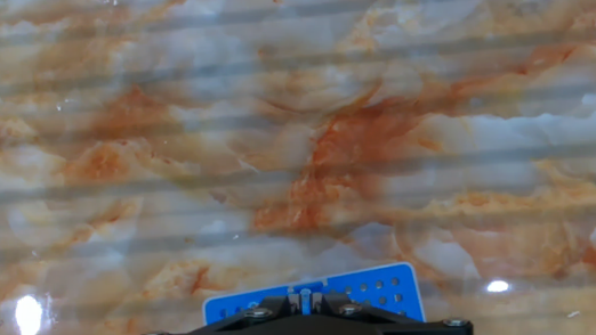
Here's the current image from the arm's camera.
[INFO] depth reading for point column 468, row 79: 349mm
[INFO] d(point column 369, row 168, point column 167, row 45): 173mm
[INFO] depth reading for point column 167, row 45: 380mm
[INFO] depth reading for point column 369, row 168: 342mm
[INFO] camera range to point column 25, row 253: 355mm
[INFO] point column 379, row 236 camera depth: 331mm
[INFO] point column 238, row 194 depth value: 348mm
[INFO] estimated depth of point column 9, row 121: 379mm
